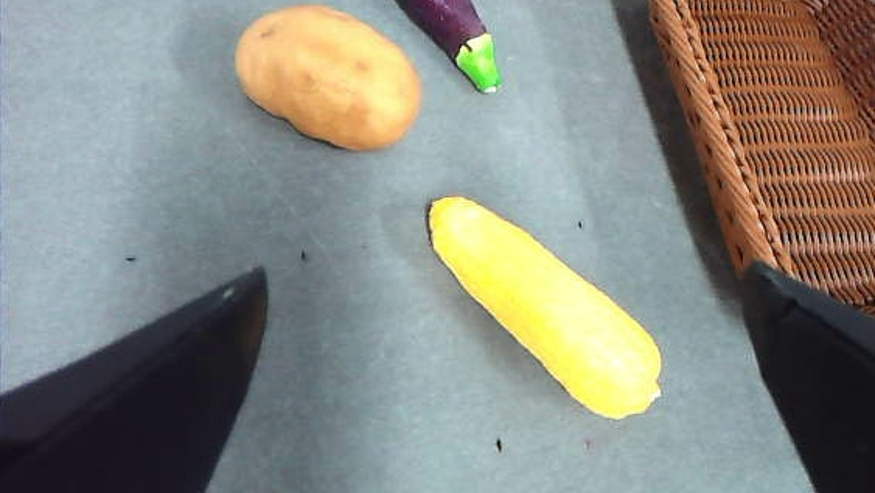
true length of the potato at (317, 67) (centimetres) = 9.0
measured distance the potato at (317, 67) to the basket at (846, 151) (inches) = 13.3
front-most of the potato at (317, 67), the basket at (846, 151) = potato
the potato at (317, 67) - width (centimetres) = 6.1
